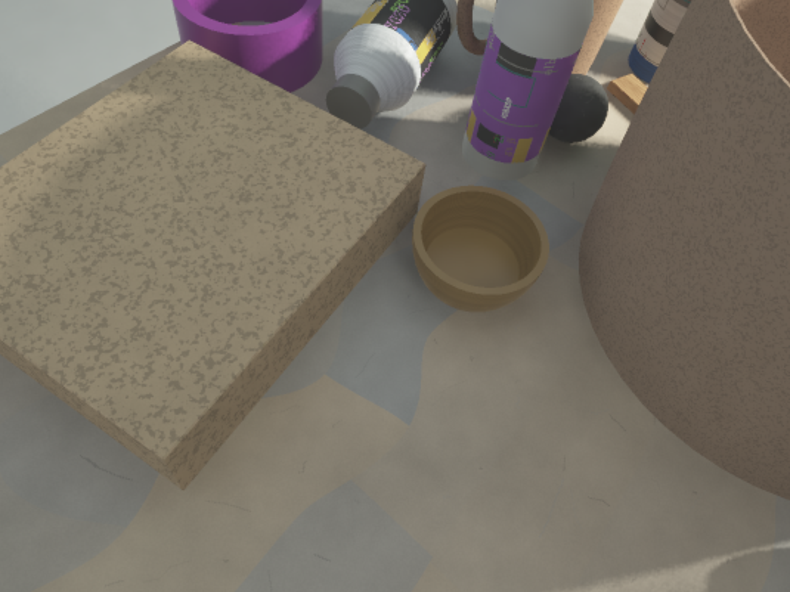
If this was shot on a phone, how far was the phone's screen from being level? 33°
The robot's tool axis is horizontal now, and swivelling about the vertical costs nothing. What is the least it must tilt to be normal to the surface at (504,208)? 7°
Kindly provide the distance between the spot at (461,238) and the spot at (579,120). 10.9 cm
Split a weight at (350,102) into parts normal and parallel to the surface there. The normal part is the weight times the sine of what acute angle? 0°
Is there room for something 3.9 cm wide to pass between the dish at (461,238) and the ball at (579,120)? Yes
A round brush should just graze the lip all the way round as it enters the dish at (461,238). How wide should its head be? 6.3 cm
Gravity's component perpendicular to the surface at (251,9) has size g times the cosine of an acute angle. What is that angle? 90°
